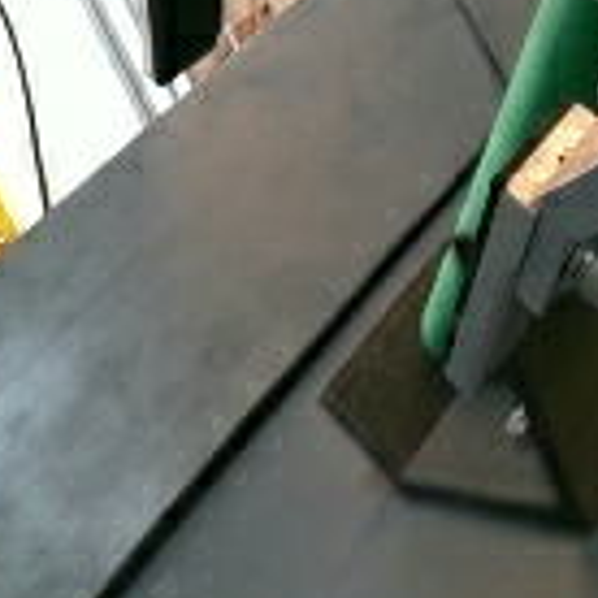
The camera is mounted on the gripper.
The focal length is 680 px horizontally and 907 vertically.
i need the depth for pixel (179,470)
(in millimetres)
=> 371 mm.
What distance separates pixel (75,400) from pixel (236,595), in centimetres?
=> 16.4 cm.
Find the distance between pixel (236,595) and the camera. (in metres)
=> 0.281 m.
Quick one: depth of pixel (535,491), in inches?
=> 8.1 in.
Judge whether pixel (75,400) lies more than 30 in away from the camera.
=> No.
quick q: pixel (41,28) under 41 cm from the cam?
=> No.
